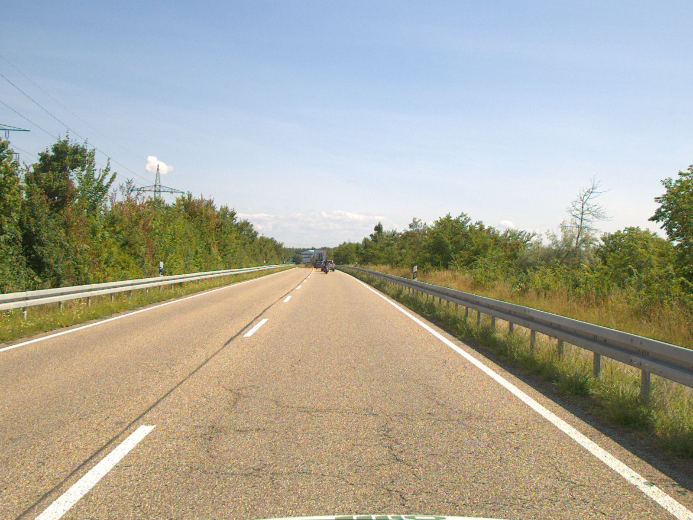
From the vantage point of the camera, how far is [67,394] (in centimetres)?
797

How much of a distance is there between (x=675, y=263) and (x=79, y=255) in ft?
68.6

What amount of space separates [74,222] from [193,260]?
22628 millimetres

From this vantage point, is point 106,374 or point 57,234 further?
point 57,234

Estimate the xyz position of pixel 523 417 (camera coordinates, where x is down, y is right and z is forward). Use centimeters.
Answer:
(147, 173, 683)

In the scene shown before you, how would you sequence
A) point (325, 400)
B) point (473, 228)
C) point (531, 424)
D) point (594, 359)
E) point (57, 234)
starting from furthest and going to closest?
point (473, 228), point (57, 234), point (594, 359), point (325, 400), point (531, 424)

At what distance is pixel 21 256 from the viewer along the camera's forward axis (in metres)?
21.9

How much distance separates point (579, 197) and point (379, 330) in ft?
95.3

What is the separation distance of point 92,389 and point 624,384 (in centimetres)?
599

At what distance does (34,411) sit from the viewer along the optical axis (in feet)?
23.1

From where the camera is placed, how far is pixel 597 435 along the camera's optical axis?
6.12 metres

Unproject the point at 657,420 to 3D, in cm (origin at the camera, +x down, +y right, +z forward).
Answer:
(136, 275, 616)

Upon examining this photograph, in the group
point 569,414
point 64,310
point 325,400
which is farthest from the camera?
point 64,310

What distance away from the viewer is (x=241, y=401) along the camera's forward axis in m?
7.68

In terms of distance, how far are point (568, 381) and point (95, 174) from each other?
25256 millimetres

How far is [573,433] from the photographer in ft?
20.1

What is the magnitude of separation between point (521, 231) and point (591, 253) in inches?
836

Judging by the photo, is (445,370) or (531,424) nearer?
(531,424)

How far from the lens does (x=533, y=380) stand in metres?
8.80

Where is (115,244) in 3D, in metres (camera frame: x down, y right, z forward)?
(-0.75, -11.63, 35.34)

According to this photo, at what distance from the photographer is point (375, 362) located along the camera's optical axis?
1035 cm

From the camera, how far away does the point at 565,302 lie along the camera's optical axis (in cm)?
1945

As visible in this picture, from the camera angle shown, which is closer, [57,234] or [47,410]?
[47,410]
